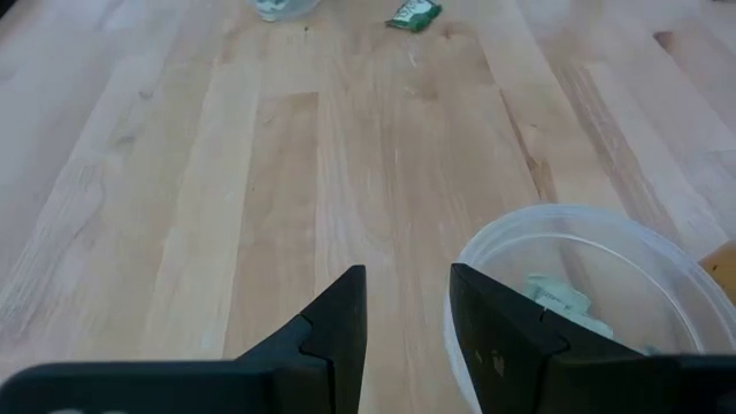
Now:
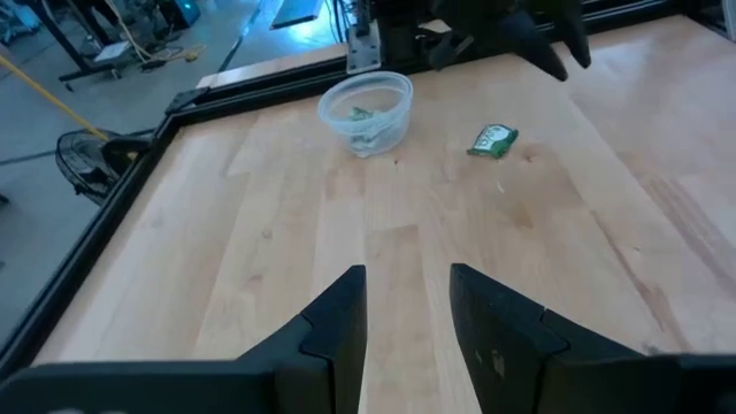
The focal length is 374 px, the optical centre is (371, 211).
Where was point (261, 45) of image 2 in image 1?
out of view
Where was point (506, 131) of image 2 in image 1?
[429, 5]
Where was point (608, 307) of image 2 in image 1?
[496, 177]
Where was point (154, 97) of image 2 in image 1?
out of view
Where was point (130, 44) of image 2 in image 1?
out of view
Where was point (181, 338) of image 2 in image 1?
[27, 199]
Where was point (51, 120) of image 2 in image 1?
out of view
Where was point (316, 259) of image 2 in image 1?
[201, 122]
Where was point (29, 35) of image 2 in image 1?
out of view
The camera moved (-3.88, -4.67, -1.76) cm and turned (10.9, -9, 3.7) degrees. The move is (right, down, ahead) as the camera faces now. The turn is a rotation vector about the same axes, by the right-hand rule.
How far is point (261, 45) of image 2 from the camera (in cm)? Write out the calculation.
Match in image 1: out of view, so can't triangulate
Estimated depth ≈ 335.8 cm
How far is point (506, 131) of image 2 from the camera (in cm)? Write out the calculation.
Match in image 1: (429, 5)
Lens distortion: small
Without the rotation = (429, 5) rotated by (-10.9, 9, -3.7) degrees = (473, 80)
Shift in y = 80 - 131 = -51 px
Pixels from centre = 80 - 211 = -131 px
Depth = (focal length · move down - pixels from centre · move ahead) / shift = (374 · (-4.67) - (-131) · (-1.76)) / (-51) = (-1746.58 - 230.56) / (-51) = -1977.14 / (-51) = 38.8 cm
